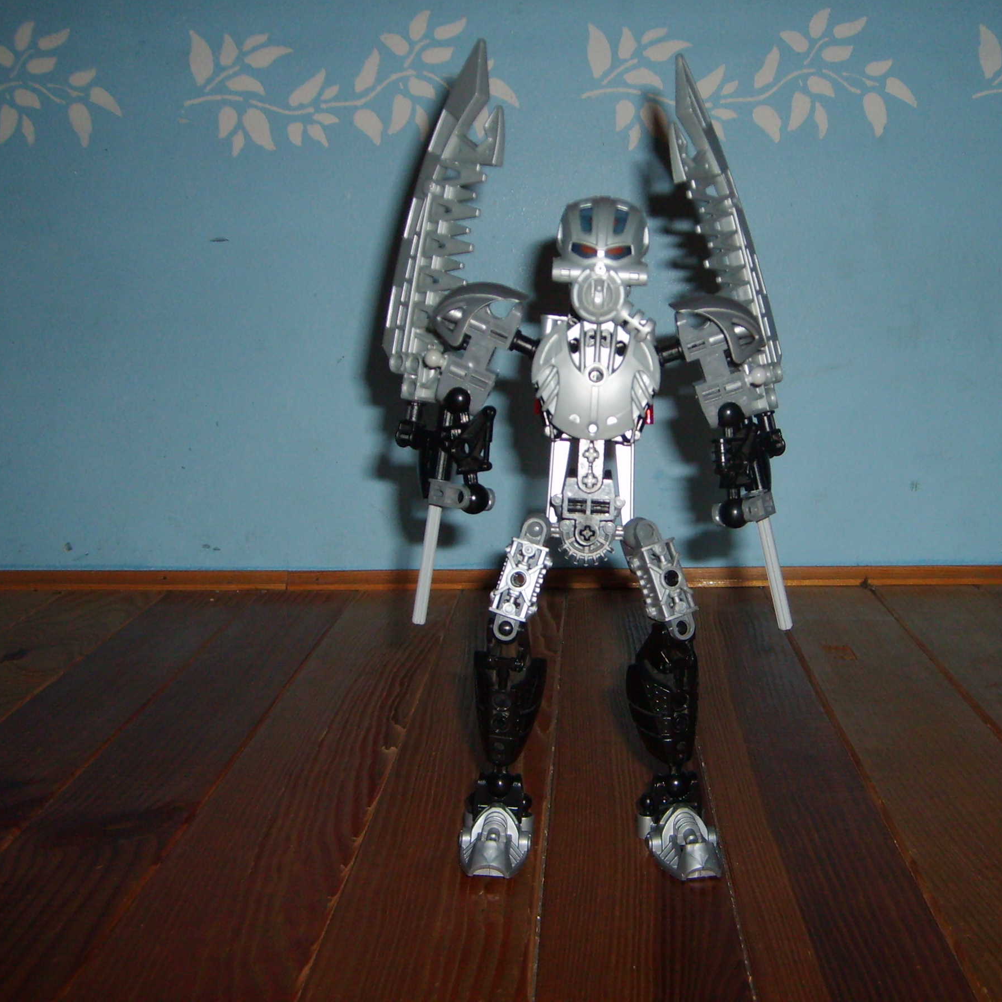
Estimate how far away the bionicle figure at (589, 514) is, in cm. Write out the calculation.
Endpoints: (477, 44), (509, 878)
Actual size ≈ 27.8 cm
Size in the image = √((509 − 477)² + (878 − 44)²) = 835 px
Focal length ≈ 1450 px
Distance from the camera = focal length × actual size ÷ size in the image = 1450 × 27.8 ÷ 835 = 48.3 cm
